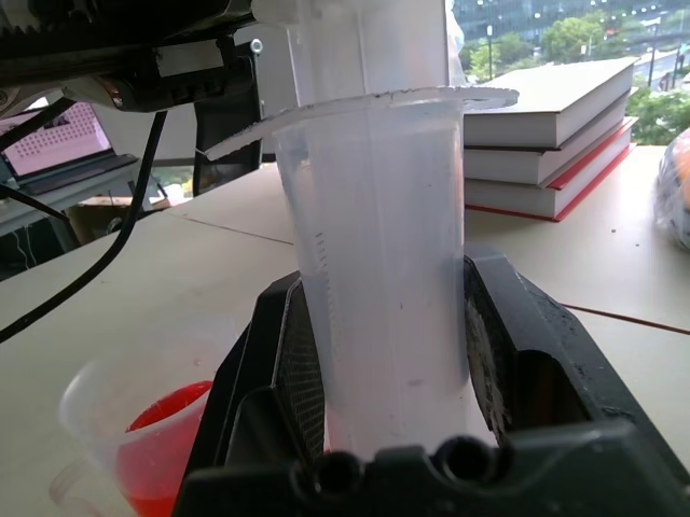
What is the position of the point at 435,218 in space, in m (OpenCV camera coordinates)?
(0.017, -0.007, 0.078)

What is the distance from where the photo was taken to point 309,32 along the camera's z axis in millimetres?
73

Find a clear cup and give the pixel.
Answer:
(129, 430)

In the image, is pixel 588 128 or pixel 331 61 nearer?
pixel 331 61

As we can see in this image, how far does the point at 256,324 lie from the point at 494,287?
0.043 metres

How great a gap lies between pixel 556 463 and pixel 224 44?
13.0cm

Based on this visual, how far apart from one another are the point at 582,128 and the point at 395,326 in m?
0.468

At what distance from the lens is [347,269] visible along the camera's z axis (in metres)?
0.080

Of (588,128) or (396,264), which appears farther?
(588,128)

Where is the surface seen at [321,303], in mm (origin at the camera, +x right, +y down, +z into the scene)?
(-3, 9, 85)

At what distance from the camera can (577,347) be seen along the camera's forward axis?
0.062m

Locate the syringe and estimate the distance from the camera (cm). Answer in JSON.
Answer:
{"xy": [384, 268], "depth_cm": 7.8}

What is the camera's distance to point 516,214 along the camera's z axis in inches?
18.08

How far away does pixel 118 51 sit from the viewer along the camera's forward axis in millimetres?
101

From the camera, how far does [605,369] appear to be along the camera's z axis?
6.1cm

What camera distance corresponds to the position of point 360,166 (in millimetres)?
74

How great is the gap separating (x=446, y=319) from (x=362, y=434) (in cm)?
3.1

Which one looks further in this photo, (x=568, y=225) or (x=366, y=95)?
(x=568, y=225)

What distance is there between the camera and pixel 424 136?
0.074 meters
